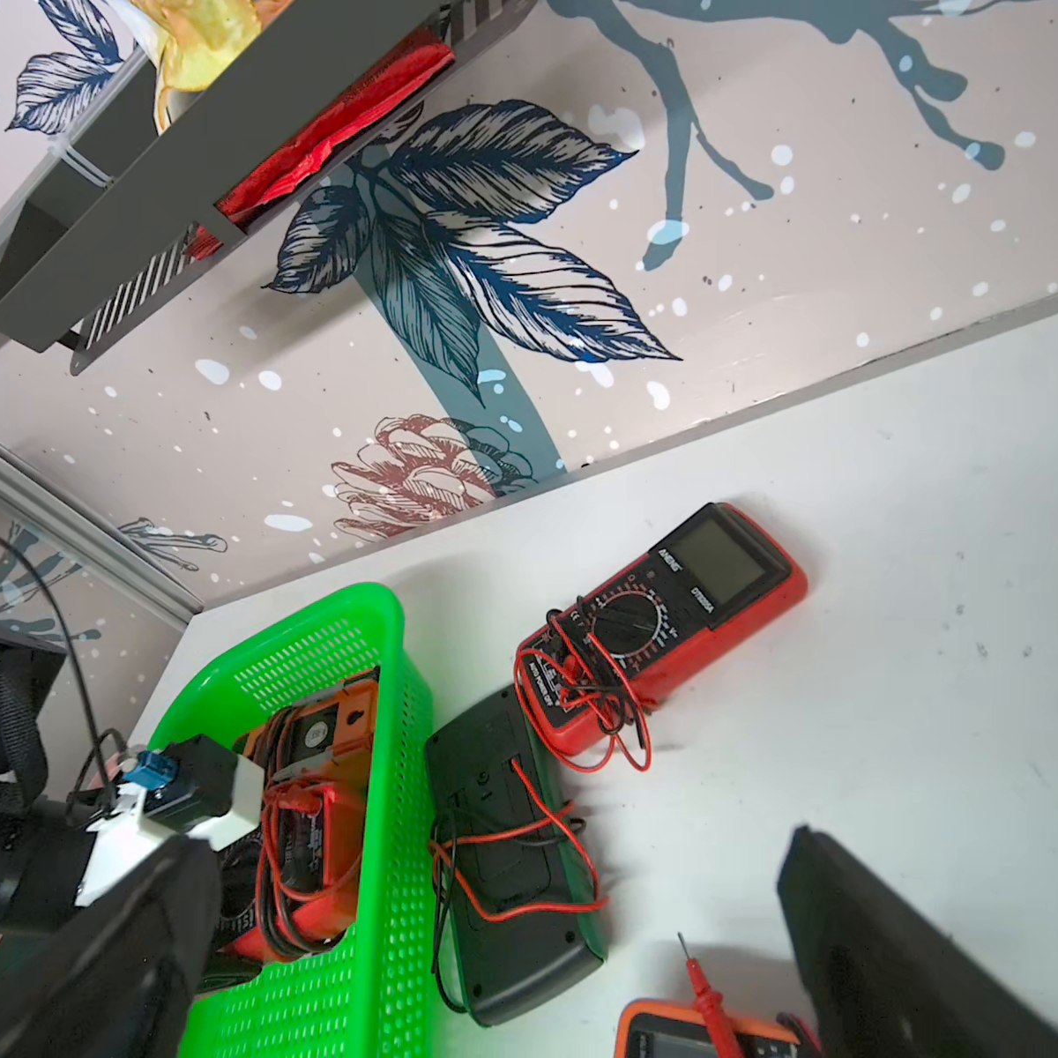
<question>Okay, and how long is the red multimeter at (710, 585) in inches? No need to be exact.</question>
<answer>7</answer>
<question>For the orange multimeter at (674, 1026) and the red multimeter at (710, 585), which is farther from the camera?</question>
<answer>red multimeter</answer>
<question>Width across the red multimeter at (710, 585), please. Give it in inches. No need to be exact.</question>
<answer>3</answer>
